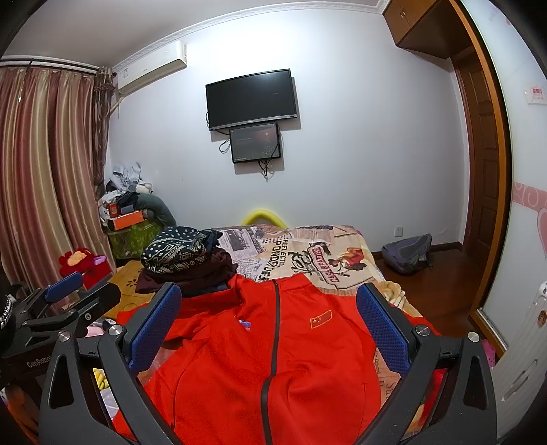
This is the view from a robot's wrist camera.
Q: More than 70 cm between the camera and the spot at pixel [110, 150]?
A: Yes.
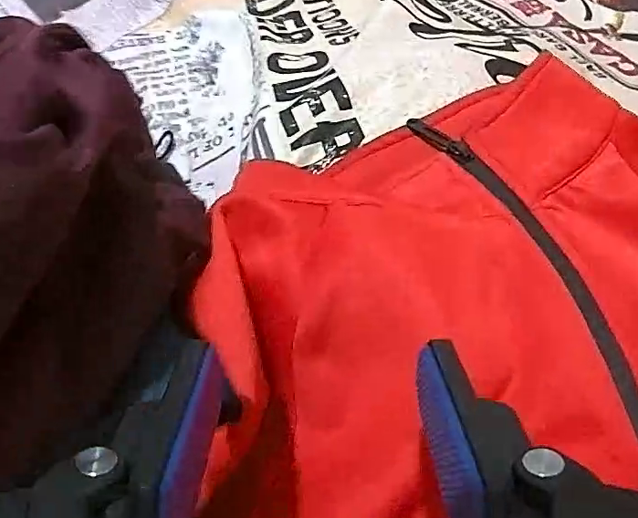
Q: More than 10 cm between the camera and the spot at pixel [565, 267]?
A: Yes.
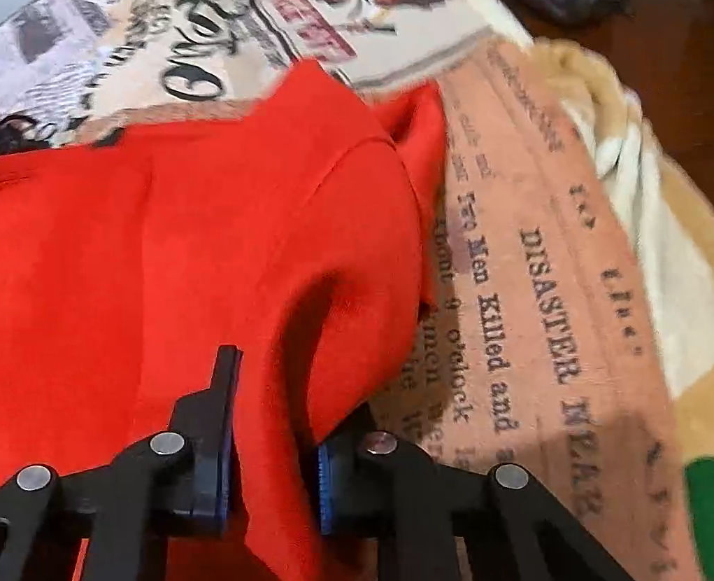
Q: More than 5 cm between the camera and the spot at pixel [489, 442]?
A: Yes.
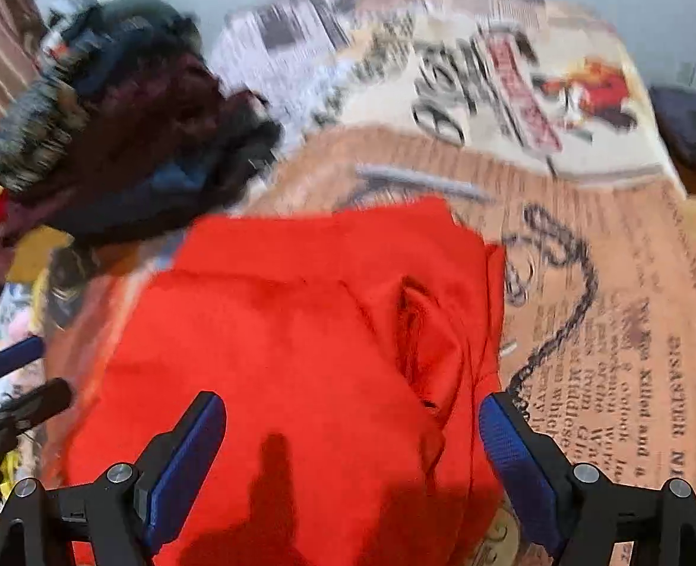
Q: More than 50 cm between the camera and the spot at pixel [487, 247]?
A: No.
